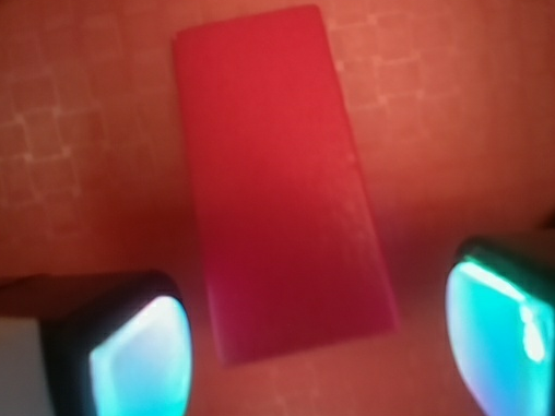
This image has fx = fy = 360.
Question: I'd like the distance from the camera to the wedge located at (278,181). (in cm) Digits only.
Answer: 6.0

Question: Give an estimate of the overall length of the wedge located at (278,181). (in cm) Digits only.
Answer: 5.8

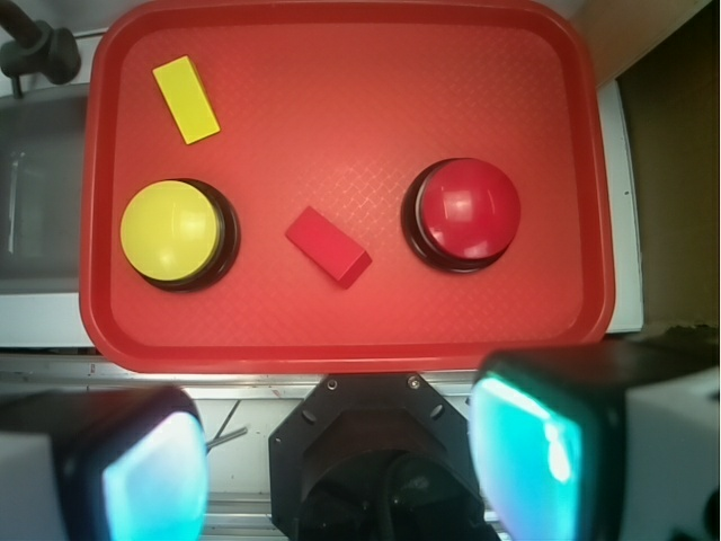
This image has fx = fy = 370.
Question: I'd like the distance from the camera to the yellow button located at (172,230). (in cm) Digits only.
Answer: 24.8

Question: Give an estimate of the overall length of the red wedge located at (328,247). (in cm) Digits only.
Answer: 6.5

